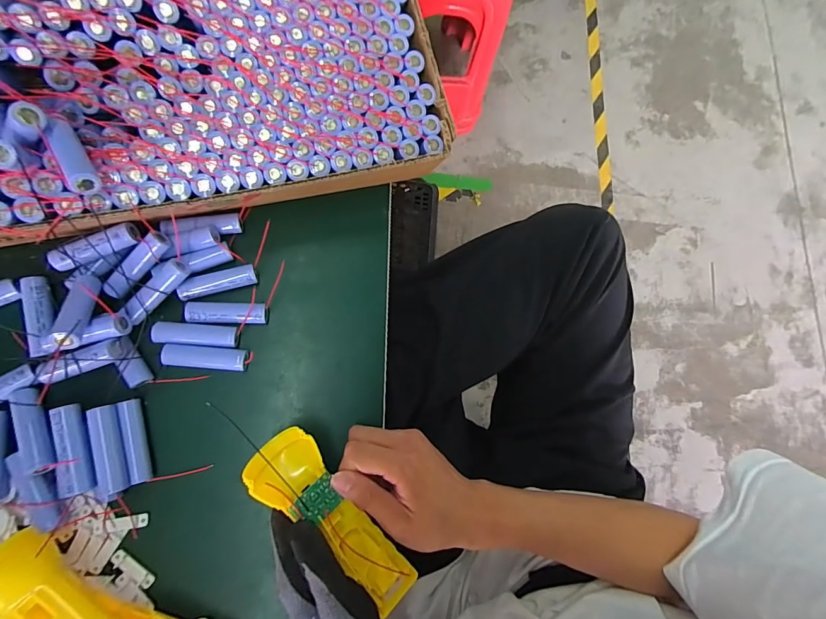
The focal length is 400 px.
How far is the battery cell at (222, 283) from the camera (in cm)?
35.5
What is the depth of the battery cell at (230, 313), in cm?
35.2
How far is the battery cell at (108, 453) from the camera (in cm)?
29.5
